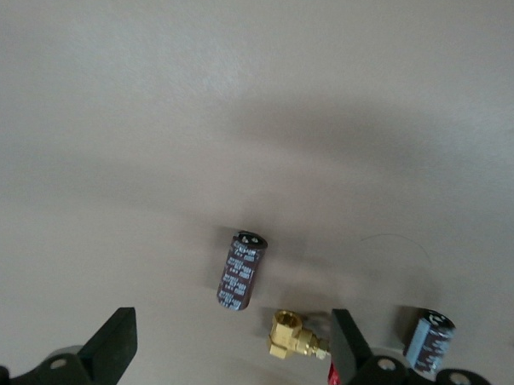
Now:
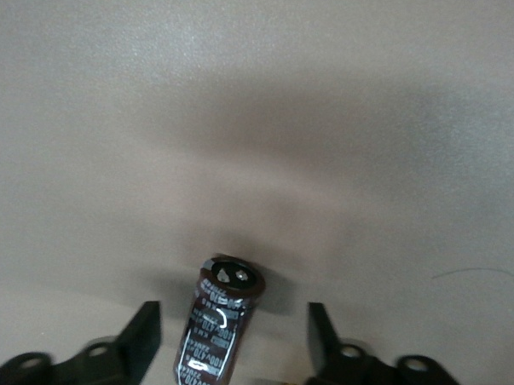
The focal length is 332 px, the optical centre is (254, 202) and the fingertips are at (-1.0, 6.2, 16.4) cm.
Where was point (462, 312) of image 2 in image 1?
[379, 260]
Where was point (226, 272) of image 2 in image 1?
[246, 238]
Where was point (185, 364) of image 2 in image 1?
[224, 290]
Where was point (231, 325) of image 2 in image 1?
[250, 265]
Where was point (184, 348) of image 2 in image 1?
[223, 281]
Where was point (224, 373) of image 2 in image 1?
[246, 295]
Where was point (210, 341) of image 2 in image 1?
[238, 275]
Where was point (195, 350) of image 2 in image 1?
[230, 281]
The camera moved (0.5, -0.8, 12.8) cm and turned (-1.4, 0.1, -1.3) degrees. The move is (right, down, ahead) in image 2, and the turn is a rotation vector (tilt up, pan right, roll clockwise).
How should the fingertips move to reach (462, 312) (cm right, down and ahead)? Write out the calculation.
Match in image 1: (379, 260)
Lens distortion: small
Without the rotation = (379, 260) rotated by (1.4, -0.1, 1.3) degrees = (377, 254)
Disparity in x = 377 − 462 = -85 px
Pixels from centre = 377 − 254 = 123 px
Depth = (focal length × move right − pixels from centre × move ahead) ÷ disparity = (332 × 0.5 − 123 × 12.8) ÷ (-85) = (166 − 1574.4) ÷ (-85) = -1408.4 ÷ (-85) = 16.6 cm
Right of the camera ≈ 10.6 cm
Down from the camera ≈ 5.6 cm
Offset = (right, down, depth) − fingertips = (10.6, 5.6, 16.6) − (-1.0, 6.2, 16.4) = (11.6, -0.6, 0.2) cm
Would closing now pinch that exact spot? no
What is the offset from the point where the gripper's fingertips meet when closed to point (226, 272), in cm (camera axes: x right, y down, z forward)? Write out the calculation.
Match in image 1: (246, 238)
Lens distortion: small
Without the rotation = (246, 238) rotated by (1.4, -0.1, 1.3) degrees = (245, 230)
Disparity in y = 230 − 272 = -42 px
Pixels from centre = 230 − 202 = 28 px
Depth = (focal length × move down − pixels from centre × move ahead) ÷ disparity = (332 × (-0.8) − 28 × 12.8) ÷ (-42) = (-265.6 − 358.4) ÷ (-42) = -624 ÷ (-42) = 14.9 cm
Right of the camera = (x − centre x) × depth ÷ focal length = (226 − 254) × 14.9 ÷ 332 = -1.3 cm
Down from the camera = (y − centre y) × depth ÷ focal length = (272 − 202) × 14.9 ÷ 332 = 3.1 cm
Offset = (right, down, depth) − fingertips = (-1.3, 3.1, 14.9) − (-1.0, 6.2, 16.4) = (-0.3, -3.1, -1.5) cm
Would closing now pinch that exact spot? no
